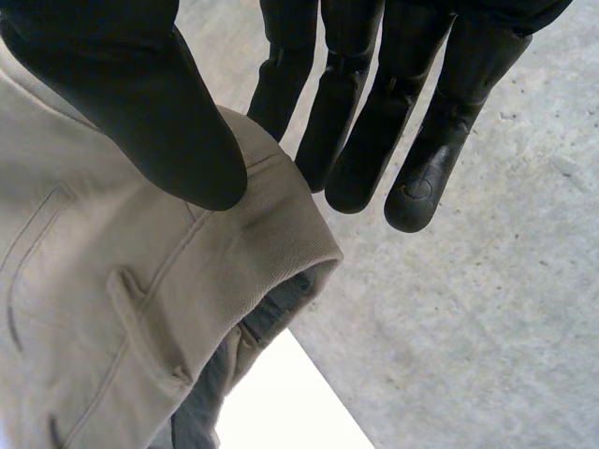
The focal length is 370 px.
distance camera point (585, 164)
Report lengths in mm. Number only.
576

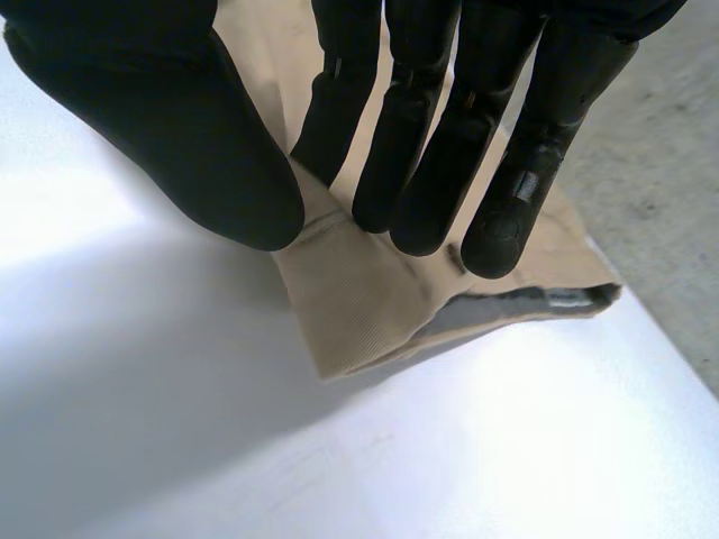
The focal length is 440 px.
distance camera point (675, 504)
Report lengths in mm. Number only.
390

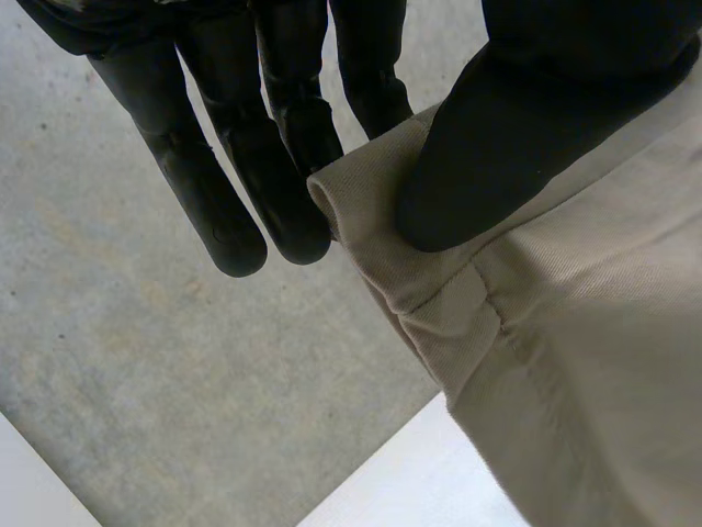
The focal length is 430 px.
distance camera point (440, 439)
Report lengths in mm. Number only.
646

